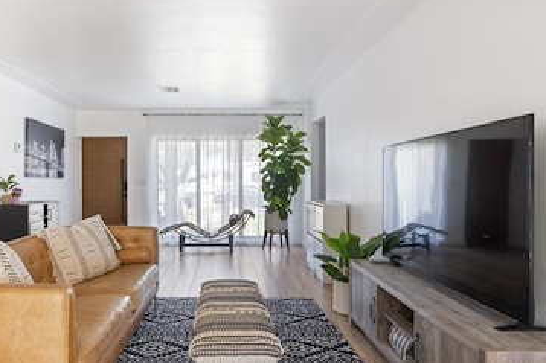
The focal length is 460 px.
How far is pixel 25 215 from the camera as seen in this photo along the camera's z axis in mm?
4803

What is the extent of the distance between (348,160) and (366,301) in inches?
88.8

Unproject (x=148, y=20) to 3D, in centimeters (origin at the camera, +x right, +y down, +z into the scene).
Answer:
(-97, -124, 350)

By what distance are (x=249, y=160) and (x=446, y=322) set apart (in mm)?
6251

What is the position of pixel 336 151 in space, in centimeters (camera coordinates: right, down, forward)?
(75, -36, 576)

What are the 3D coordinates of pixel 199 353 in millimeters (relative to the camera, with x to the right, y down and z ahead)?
(-341, 781, 2067)

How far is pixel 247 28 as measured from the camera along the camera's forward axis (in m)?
3.74

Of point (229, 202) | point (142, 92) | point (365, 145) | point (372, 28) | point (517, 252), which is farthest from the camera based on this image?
point (229, 202)

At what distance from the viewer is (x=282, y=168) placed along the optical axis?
7.03 m

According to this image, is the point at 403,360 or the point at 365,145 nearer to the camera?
the point at 403,360

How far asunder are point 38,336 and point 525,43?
2346 millimetres

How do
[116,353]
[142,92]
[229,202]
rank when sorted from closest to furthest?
[116,353], [142,92], [229,202]

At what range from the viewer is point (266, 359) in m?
2.10

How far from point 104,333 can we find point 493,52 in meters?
2.34

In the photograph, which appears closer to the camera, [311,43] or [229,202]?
[311,43]

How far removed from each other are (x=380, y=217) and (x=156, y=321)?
205 cm

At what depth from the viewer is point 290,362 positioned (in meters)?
2.93

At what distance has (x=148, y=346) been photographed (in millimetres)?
3088

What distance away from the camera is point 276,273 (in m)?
5.64

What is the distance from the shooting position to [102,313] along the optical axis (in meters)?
2.37

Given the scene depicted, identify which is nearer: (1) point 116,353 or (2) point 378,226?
(1) point 116,353

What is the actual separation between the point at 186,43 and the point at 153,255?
6.28 feet

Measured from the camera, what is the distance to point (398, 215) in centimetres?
321
